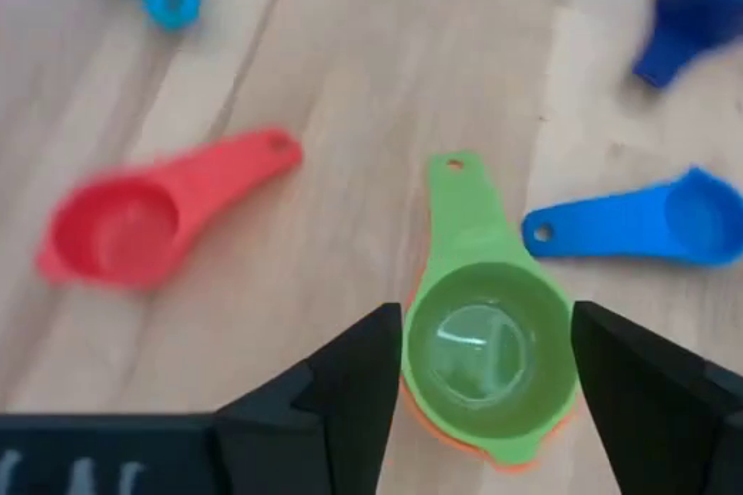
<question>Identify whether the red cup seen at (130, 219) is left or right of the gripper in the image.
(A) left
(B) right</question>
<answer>A</answer>
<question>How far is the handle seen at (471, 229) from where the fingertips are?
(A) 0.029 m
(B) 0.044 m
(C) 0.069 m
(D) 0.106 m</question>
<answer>D</answer>
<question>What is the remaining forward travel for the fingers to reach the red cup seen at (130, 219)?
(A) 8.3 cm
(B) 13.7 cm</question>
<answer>B</answer>
